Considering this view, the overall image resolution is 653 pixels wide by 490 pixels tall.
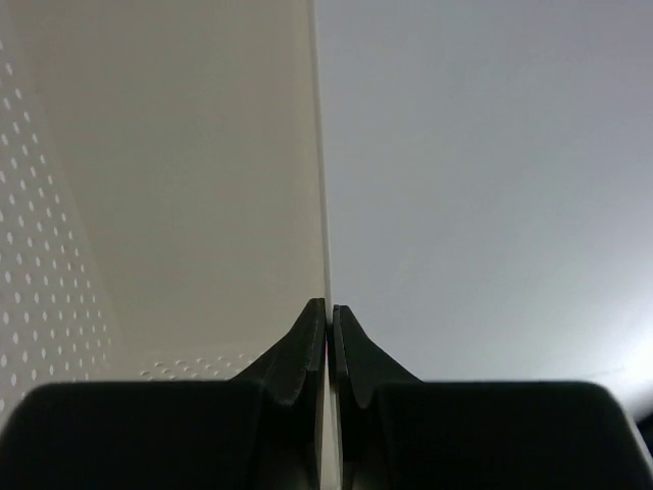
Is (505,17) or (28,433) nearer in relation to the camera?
(28,433)

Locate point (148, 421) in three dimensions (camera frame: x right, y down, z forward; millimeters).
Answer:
(-15, 14, 32)

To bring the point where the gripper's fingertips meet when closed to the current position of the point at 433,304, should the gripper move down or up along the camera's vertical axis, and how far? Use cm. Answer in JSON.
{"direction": "down", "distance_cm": 7.8}

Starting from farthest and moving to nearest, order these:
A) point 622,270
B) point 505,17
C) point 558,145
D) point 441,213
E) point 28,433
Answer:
1. point 622,270
2. point 441,213
3. point 558,145
4. point 505,17
5. point 28,433

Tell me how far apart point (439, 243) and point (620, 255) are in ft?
0.988

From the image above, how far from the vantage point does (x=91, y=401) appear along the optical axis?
1.28 inches

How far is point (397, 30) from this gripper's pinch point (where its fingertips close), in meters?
0.431

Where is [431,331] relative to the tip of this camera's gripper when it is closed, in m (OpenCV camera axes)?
(0.189, 0.134, 0.620)

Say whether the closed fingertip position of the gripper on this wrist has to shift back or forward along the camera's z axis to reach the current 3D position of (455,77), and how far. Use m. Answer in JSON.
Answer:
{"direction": "forward", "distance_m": 0.348}

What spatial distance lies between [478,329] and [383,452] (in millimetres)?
789

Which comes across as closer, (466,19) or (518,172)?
(466,19)

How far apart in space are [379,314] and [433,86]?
0.423 meters

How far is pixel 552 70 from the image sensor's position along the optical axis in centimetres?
48.6

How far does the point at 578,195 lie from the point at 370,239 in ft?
1.018

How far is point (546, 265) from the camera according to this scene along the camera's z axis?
25.95 inches

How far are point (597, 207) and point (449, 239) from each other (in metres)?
0.217

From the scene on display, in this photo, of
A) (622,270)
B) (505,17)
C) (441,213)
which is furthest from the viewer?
(622,270)

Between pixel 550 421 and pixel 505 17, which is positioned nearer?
pixel 550 421

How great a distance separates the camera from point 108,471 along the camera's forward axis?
29 millimetres

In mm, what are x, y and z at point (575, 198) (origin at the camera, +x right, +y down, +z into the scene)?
(351, -75, 578)

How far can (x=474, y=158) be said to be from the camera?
22.07 inches

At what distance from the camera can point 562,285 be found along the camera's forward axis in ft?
2.260

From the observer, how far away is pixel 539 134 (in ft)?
1.745

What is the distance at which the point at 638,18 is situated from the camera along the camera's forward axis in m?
0.451

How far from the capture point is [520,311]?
28.76 inches

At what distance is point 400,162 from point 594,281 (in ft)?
1.357

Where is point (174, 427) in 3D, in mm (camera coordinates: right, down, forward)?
(-13, 14, 31)
